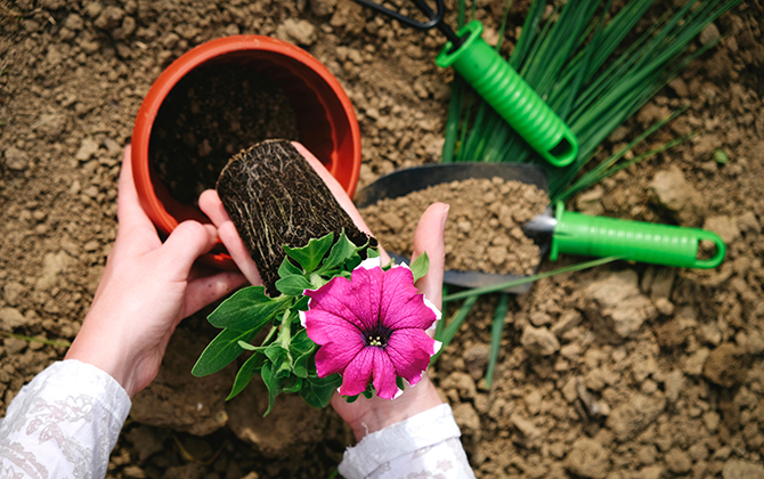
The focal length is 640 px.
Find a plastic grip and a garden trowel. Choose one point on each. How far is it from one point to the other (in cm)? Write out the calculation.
Plastic grip: pixel (632, 241), depth ≈ 48.4 cm
Garden trowel: pixel (554, 225), depth ≈ 48.8 cm
Gap in the image plane ≈ 5.8 cm
Depth gap = 48.8 - 48.4 = 0.4 cm
Total distance = √(gap in the image plane² + depth gap²) = √(5.8² + 0.4²) = 5.8 cm
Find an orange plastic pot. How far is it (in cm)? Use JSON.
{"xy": [307, 104], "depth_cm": 47.5}
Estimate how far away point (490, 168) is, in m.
0.501
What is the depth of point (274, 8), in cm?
48.7
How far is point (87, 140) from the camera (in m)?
0.470
